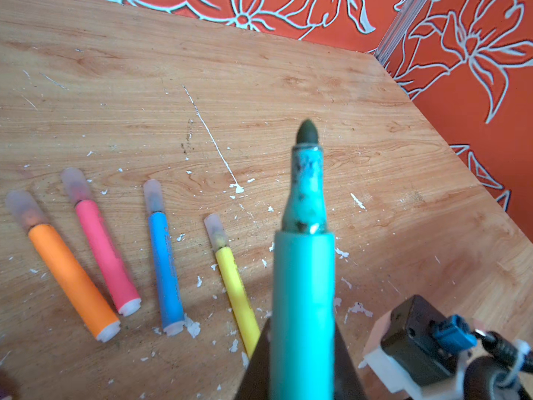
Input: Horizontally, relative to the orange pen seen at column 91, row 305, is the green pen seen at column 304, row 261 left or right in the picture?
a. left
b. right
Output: b. right
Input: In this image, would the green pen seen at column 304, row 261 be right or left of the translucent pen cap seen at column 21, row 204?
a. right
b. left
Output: a. right
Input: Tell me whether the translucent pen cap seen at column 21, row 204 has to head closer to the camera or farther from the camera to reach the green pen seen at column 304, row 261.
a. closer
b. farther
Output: a. closer
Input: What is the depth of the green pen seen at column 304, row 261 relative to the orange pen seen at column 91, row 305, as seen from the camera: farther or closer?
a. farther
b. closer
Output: b. closer
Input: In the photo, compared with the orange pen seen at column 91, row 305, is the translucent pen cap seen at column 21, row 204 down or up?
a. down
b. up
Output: b. up
